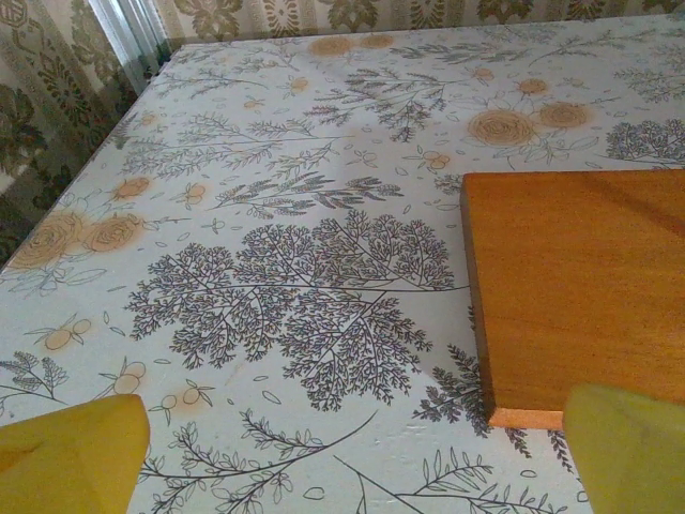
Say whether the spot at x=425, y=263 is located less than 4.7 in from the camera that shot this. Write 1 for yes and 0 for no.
0
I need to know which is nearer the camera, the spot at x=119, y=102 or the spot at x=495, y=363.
The spot at x=495, y=363.
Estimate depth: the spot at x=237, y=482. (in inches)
5.7 in.
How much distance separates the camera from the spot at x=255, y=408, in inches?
6.4 in.
